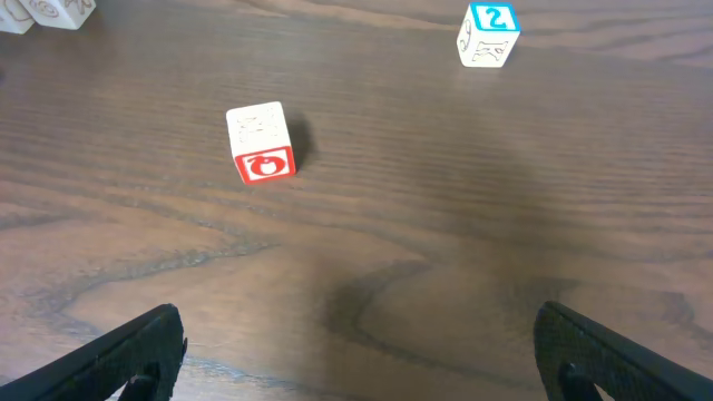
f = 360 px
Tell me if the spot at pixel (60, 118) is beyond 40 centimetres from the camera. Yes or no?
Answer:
no
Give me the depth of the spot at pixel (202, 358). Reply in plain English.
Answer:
The range from the camera to the spot at pixel (202, 358) is 16.4 centimetres.
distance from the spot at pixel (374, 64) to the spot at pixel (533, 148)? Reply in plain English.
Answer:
Going straight from the spot at pixel (374, 64) to the spot at pixel (533, 148) covers 12.0 centimetres.
